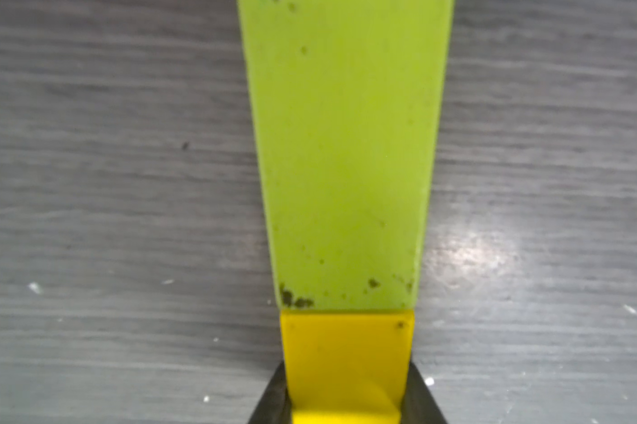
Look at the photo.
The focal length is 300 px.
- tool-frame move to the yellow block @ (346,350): Right: 0.1 centimetres; up: 2.9 centimetres; back: 1.3 centimetres
